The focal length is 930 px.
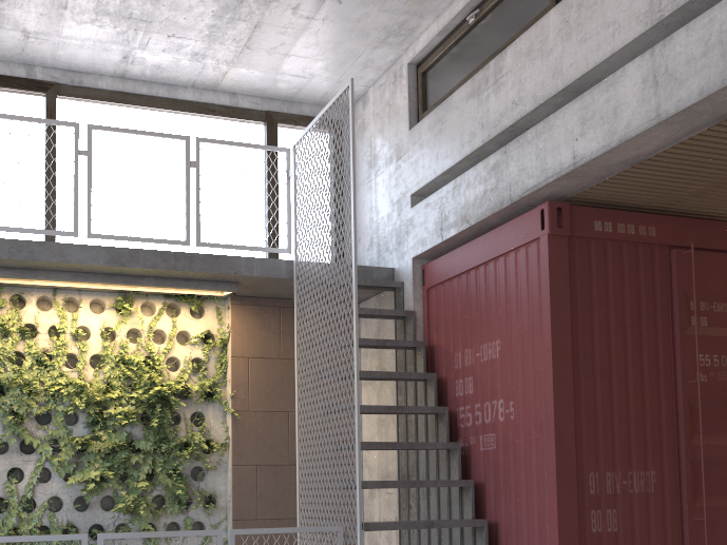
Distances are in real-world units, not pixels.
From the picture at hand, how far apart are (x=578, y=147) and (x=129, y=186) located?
4440 millimetres

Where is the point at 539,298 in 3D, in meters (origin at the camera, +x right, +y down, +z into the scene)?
(1.21, 0.19, 6.47)

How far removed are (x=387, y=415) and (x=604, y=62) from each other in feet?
12.3

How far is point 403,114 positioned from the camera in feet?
28.0

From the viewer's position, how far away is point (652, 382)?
6532 millimetres

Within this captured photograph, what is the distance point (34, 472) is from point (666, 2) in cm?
600

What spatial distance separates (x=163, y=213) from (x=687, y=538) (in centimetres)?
538

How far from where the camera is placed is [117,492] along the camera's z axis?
8008 mm

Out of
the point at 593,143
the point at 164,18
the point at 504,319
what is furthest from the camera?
the point at 164,18

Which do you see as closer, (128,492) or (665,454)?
(665,454)

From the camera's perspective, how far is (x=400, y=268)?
835cm

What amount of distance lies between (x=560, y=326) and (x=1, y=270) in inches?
172

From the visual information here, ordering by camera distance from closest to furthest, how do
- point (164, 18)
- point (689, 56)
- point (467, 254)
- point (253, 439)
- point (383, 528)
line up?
point (689, 56), point (383, 528), point (467, 254), point (164, 18), point (253, 439)

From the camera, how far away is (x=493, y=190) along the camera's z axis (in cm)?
695

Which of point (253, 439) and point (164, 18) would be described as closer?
point (164, 18)

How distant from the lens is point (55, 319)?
321 inches

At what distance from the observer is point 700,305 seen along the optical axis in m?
6.82

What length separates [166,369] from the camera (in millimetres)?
8433

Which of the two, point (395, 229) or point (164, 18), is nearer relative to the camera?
point (164, 18)

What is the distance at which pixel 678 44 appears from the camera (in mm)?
5256

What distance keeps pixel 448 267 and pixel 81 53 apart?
3758 mm

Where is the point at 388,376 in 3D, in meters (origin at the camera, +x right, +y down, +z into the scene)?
(0.20, 0.83, 7.38)

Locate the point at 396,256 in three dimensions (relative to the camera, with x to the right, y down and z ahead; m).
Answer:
(0.29, -0.13, 8.45)
